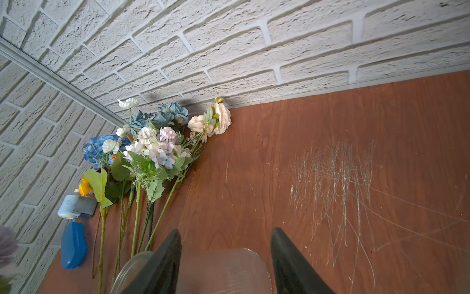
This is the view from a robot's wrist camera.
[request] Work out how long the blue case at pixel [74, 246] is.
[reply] About 139mm.
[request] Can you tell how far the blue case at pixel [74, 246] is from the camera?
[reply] About 487mm.
